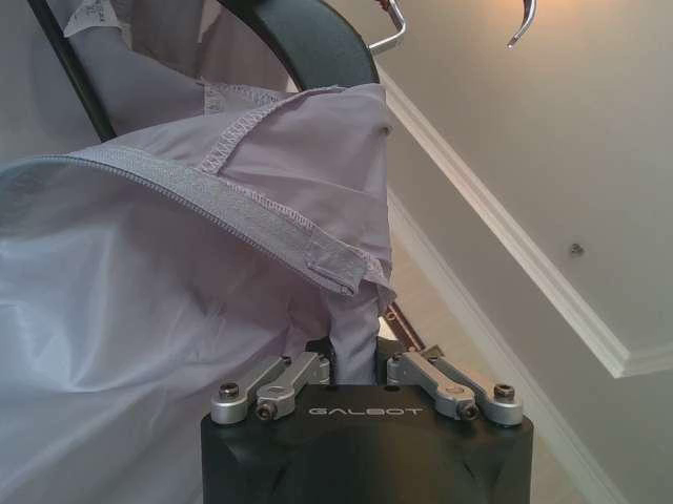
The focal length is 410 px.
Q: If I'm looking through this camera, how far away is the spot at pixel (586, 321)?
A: about 101.1 in
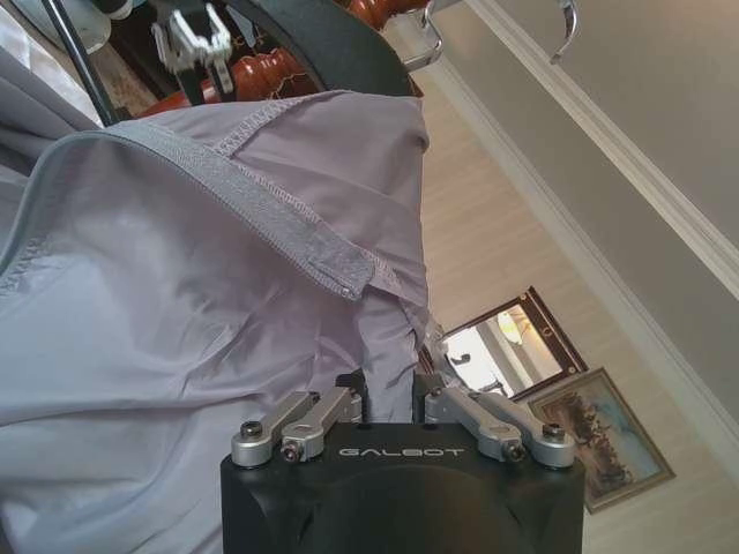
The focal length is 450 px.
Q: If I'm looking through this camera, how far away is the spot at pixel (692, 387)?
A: about 125.5 in
